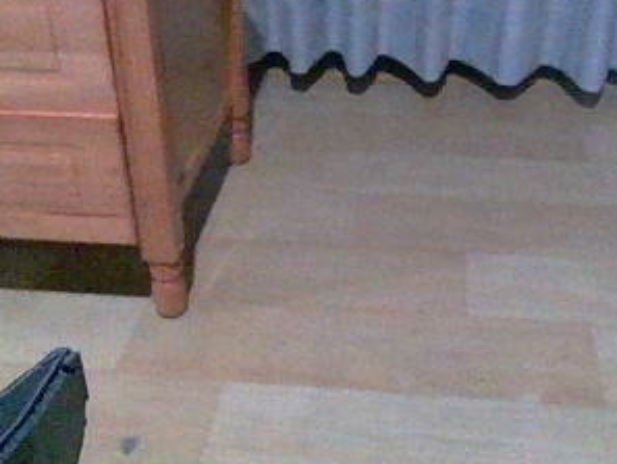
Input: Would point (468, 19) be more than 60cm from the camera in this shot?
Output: Yes
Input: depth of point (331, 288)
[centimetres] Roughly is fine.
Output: Around 99cm
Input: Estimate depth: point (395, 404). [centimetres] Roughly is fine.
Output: Around 83cm
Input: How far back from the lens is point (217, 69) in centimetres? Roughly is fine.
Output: Around 104cm
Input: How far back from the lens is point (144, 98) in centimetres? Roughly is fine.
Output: Around 77cm
